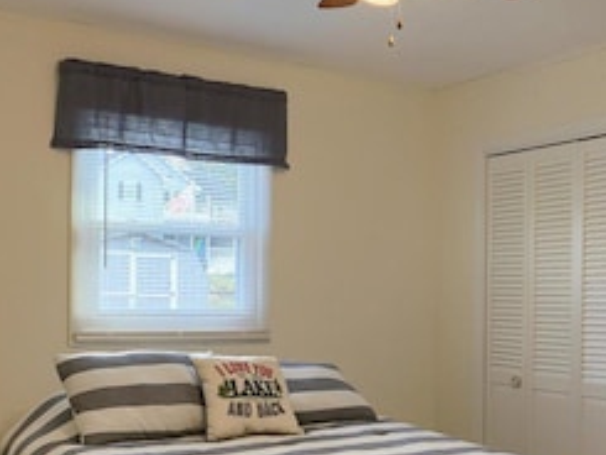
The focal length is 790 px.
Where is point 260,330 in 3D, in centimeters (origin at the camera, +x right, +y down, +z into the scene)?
(-21, 52, 389)

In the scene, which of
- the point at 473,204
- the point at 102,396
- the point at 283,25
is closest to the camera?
the point at 102,396

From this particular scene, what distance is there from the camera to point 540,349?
3887 mm

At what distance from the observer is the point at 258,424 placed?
9.75 feet

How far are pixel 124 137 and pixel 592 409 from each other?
2.48 meters

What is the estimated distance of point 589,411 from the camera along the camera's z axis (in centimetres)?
362

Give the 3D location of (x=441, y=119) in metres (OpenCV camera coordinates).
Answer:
(0.79, -0.60, 4.56)

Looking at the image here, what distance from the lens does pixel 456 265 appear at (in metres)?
4.40

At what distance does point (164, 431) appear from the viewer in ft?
9.50

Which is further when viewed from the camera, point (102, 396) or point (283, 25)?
point (283, 25)

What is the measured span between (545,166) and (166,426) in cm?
225

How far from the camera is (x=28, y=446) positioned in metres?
2.88

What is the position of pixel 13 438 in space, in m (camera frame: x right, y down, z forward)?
(-1.15, 0.84, 3.06)

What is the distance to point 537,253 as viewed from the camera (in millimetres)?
3933

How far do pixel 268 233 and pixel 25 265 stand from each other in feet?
3.86

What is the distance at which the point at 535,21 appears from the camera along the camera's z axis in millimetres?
3413

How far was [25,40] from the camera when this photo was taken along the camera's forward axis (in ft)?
11.2

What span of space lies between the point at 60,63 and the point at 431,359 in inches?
98.7

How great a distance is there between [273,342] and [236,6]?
1617 millimetres

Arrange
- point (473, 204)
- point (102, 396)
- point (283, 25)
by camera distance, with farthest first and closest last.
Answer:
point (473, 204)
point (283, 25)
point (102, 396)

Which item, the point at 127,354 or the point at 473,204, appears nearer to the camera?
the point at 127,354

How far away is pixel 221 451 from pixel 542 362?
1.87 meters

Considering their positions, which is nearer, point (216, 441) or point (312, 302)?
point (216, 441)
